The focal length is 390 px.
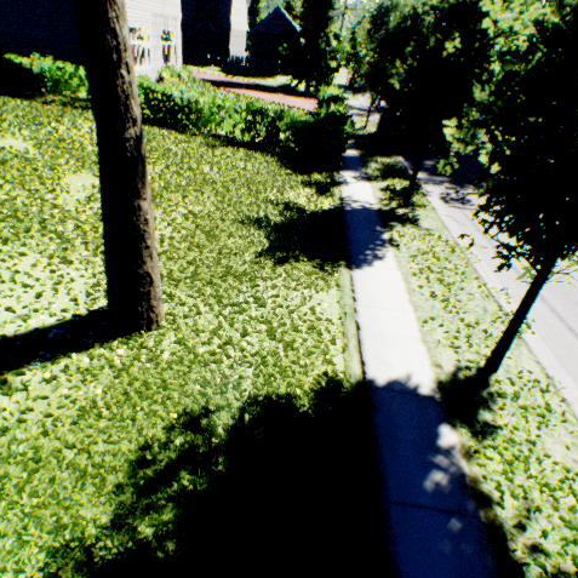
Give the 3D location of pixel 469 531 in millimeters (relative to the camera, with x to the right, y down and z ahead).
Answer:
(1941, 2635, 4319)

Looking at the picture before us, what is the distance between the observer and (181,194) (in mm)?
10682

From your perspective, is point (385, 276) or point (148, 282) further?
point (385, 276)

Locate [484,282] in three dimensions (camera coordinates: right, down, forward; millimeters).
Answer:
(4402, -119, 9286)

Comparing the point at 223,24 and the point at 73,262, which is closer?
the point at 73,262

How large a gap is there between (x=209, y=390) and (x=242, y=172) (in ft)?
33.1

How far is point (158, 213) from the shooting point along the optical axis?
9.41 meters

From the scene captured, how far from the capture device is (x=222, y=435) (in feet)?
15.2

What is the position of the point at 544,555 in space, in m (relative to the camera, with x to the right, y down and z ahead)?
(2.65, 2.79, 4.22)

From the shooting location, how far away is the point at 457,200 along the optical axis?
15.2 m

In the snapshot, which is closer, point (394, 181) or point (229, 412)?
point (229, 412)

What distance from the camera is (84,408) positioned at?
4466mm

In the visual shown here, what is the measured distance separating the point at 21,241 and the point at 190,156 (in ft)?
25.6

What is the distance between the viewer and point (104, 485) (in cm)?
380

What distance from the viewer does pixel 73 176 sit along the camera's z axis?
10001 millimetres

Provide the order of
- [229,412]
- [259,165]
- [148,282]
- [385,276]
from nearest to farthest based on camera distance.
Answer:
[229,412], [148,282], [385,276], [259,165]

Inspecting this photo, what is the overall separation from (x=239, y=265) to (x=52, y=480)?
211 inches

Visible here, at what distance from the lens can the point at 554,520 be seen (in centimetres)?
459

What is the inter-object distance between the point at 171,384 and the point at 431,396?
3.85m

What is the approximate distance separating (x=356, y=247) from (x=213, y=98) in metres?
10.4

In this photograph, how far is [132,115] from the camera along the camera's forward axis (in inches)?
175

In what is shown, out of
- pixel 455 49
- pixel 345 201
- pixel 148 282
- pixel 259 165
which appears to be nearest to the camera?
pixel 148 282

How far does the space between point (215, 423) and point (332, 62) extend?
132ft
